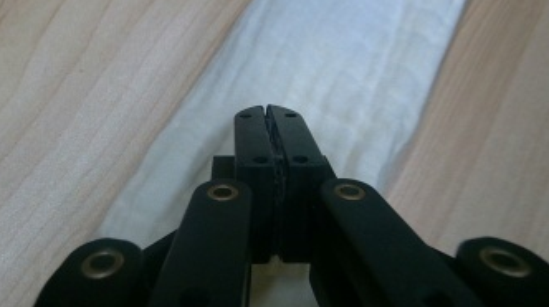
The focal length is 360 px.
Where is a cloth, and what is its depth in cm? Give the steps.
Pixel: (353, 43)
Edges: (226, 43), (394, 159)
Span in pixels = √((394 − 226)² + (159 − 43)²) = 204 px
True span ≈ 7.7 cm
Distance = focal length × true span ÷ span in pixels = 360 × 7.7 ÷ 204 = 13.6 cm
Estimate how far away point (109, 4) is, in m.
0.139
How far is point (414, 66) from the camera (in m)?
0.145
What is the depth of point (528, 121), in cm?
14.3
